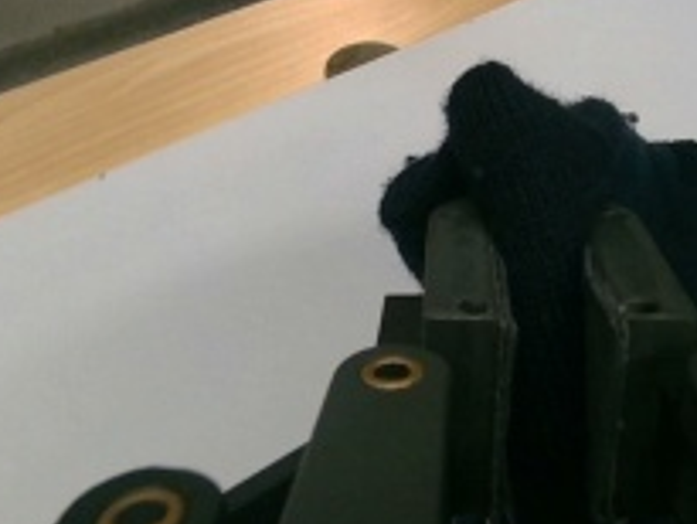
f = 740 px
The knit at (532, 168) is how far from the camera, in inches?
It's 3.9 inches away.
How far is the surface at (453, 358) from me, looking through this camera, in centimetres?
Somewhere near 8.0 centimetres.
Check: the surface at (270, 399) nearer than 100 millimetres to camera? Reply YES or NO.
NO.
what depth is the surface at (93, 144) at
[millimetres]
Around 361 millimetres.
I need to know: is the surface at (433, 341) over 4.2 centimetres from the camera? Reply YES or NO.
YES.
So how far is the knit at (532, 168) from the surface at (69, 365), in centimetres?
Around 21.6 centimetres, point to point.
